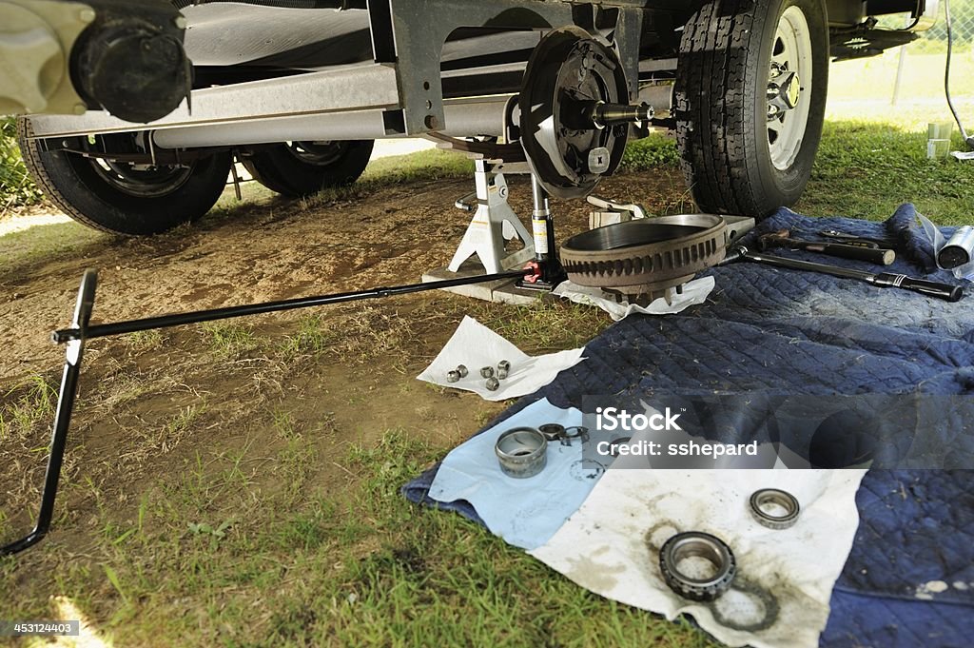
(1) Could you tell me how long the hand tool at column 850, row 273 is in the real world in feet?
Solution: 1.3
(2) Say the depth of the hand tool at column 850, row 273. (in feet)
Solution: 4.9
